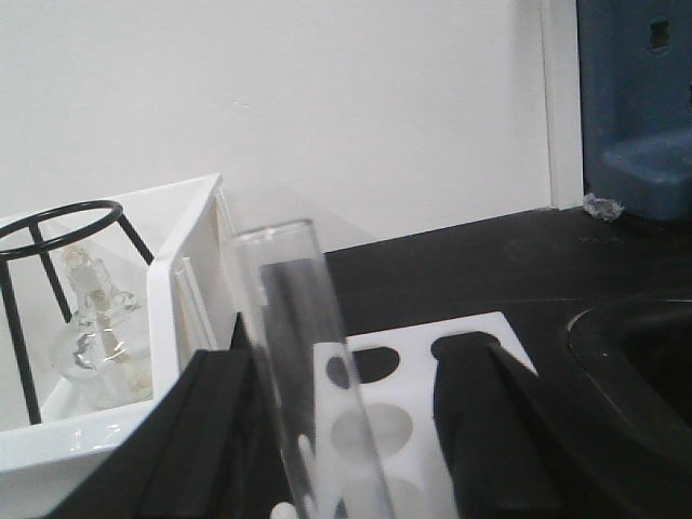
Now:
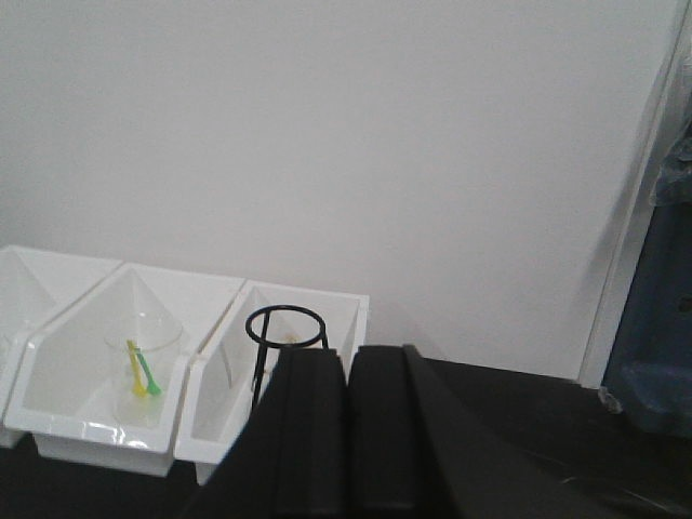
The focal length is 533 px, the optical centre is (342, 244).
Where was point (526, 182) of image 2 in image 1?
out of view
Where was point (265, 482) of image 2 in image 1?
on the gripper
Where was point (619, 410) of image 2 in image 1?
[618, 212]
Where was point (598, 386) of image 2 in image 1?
[581, 200]
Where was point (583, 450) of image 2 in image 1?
[588, 273]
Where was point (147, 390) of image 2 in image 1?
out of view
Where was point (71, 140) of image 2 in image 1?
out of view
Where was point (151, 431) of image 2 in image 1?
out of view
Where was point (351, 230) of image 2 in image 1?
[173, 96]
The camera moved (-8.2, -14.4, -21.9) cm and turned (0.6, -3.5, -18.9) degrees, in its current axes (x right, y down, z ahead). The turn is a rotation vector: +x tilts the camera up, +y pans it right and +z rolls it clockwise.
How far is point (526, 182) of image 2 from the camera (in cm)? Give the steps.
Same point in image 1: out of view, so can't triangulate
Depth ≈ 65.1 cm
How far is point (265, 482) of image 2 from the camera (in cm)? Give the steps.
Same point in image 1: it moves with the camera, so can't triangulate
Depth ≈ 7.3 cm
